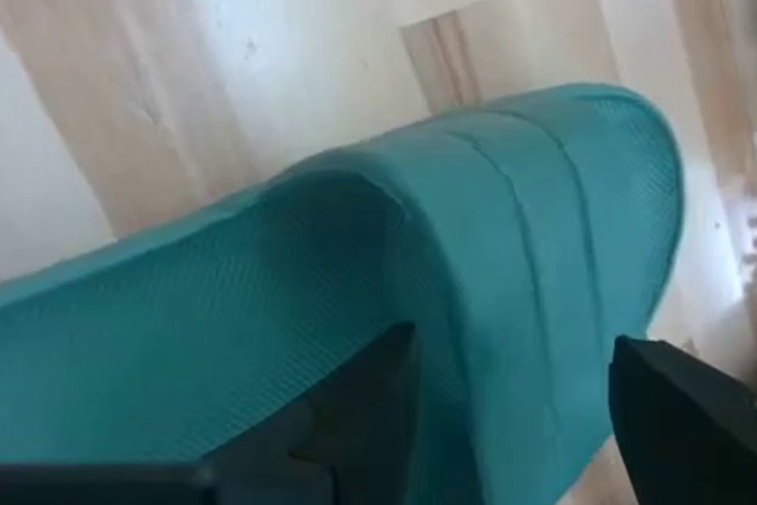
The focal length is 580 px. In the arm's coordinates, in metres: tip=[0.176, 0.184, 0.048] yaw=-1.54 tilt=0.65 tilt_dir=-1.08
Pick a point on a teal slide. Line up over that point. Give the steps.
Teal slide: at (482, 228)
Going straight down, the gripper lands at: (511, 341)
Offset right in the image ≈ -0.005 m
Offset up in the image ≈ 0.022 m
Image right, in the arm's axes = (cos(yaw), sin(yaw)) = (cos(-1.54), sin(-1.54)) = (0.031, -1.000)
Image up, in the arm's axes = (-sin(yaw), cos(yaw)) = (1.000, 0.031)
Move = offset right × image right + offset up × image up = -0.005 × (0.031, -1.000) + 0.022 × (1.000, 0.031) = (0.022, 0.006) m
Goal = tip + move = (0.176, 0.184) + (0.022, 0.006) = (0.198, 0.190) m
Distance to move = √(0.022² + 0.006²) = 0.023 m
Lined up before the move (within 0.02 m)? 0.023 ≥ 0.02, so no
